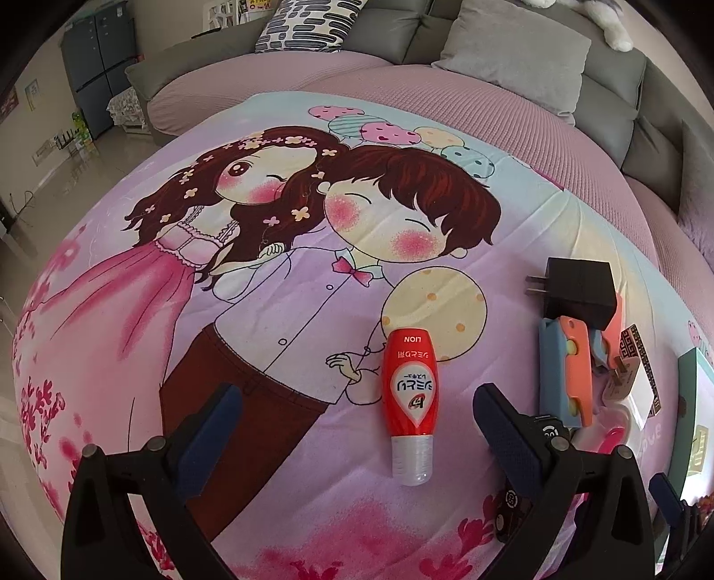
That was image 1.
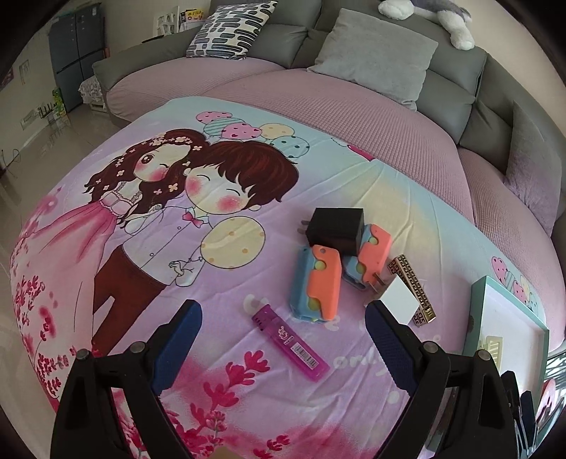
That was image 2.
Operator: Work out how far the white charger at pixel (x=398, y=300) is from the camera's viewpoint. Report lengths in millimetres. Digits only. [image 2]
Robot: 173
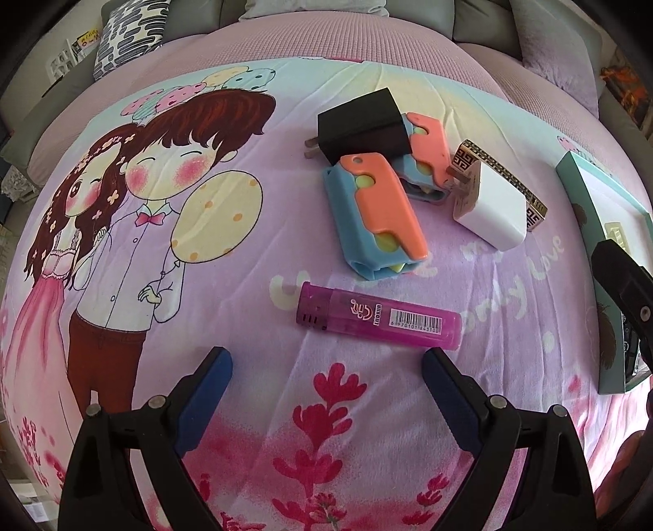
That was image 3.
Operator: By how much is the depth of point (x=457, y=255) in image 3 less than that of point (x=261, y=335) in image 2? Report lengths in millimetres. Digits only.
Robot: 43
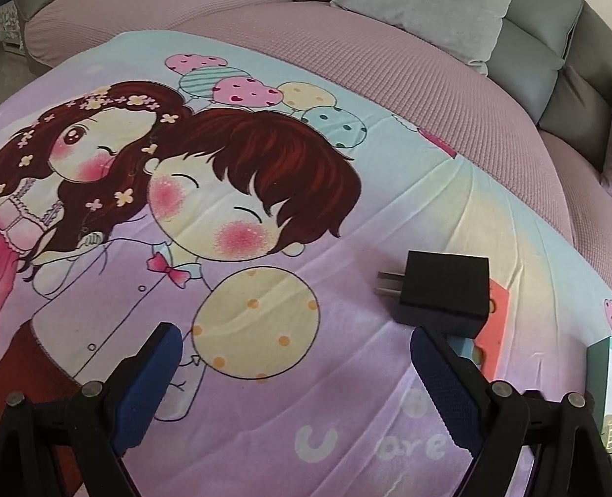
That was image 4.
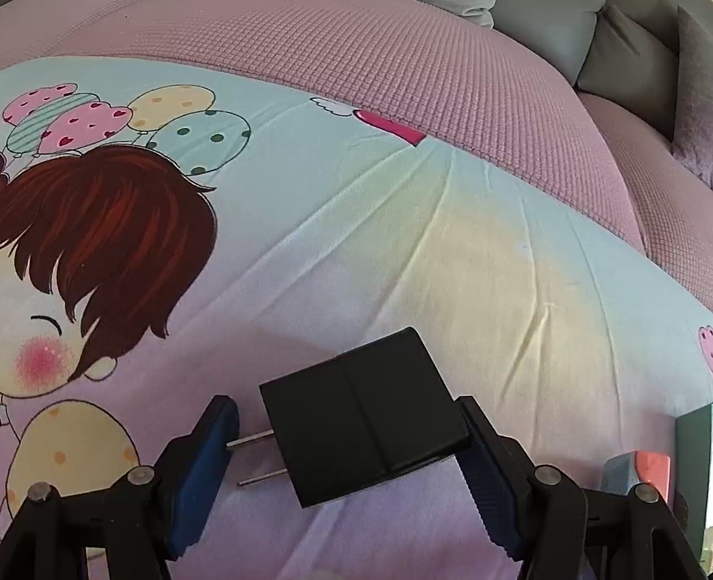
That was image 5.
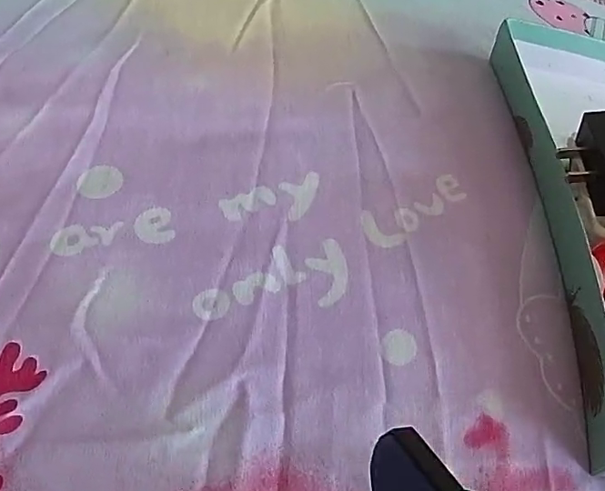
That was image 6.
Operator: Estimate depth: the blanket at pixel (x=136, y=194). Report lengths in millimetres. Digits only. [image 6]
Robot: 216
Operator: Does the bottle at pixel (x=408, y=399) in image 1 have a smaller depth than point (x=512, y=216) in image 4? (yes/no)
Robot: Yes.
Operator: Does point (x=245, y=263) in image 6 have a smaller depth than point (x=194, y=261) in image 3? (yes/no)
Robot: No.
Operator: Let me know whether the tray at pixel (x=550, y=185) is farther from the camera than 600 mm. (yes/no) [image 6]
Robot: No.
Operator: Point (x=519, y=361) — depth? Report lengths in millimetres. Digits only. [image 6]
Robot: 203
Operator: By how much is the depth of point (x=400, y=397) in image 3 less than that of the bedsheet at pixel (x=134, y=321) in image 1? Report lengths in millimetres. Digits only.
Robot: 33
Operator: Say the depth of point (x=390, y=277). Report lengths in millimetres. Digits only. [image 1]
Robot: 166
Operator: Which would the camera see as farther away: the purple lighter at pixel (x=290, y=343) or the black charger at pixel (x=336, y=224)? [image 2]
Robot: black charger
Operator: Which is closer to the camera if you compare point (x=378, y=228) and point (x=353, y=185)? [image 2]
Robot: point (x=378, y=228)
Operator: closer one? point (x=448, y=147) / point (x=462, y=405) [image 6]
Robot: point (x=462, y=405)
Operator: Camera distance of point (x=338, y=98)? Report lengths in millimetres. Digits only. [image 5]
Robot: 258
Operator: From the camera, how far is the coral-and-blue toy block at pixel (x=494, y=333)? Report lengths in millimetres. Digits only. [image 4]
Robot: 159
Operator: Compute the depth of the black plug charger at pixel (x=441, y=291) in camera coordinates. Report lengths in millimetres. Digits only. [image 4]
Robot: 148
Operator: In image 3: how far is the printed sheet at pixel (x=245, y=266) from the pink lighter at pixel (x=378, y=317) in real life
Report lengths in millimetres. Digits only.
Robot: 72
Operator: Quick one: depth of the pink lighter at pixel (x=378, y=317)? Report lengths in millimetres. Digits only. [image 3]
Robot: 108
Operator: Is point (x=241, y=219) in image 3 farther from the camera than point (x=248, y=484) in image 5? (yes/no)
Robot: Yes.
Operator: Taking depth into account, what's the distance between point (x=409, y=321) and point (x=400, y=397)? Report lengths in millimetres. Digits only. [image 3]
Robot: 36
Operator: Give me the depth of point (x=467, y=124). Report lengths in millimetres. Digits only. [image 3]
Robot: 169
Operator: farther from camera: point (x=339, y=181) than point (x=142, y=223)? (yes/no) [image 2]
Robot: Yes.
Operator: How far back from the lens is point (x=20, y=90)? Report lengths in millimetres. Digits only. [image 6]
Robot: 233
